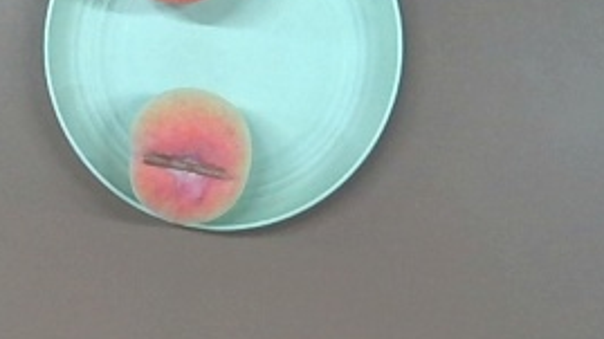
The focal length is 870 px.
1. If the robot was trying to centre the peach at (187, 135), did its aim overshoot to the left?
no
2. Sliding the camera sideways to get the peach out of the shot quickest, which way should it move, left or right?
right
